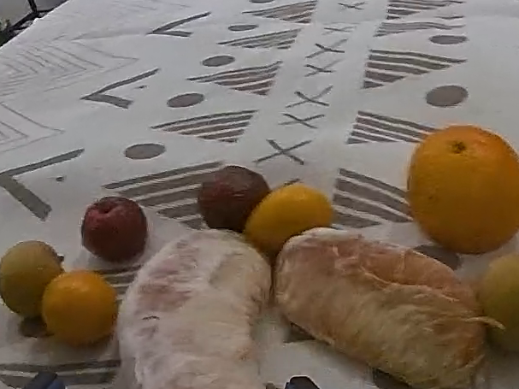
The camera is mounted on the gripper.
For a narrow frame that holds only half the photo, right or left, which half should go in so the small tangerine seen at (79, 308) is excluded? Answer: Right.
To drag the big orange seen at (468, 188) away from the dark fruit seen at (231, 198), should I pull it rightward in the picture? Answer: Yes.
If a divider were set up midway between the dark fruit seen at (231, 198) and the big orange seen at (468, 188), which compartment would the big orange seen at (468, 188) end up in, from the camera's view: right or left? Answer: Right.
